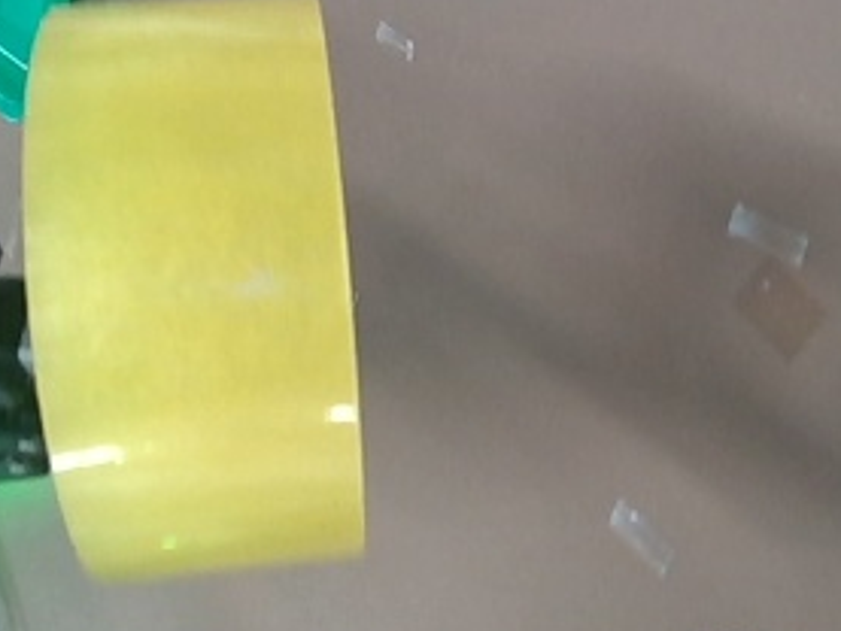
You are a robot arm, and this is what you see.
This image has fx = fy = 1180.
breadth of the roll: 2.4in
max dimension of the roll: 4.7in
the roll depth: 8.6in
